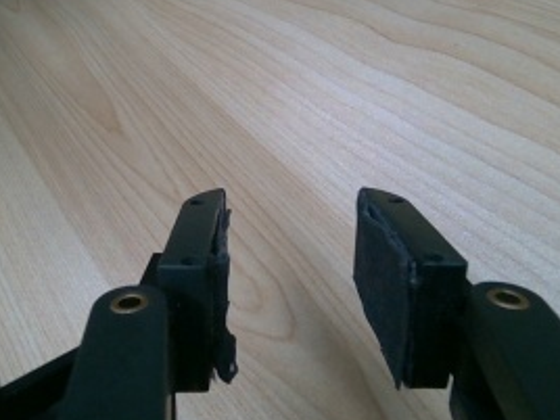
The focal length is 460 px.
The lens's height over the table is 13.8 centimeters.
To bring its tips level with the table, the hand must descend 3.9 centimeters.
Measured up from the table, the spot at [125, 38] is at 0.0 centimeters.
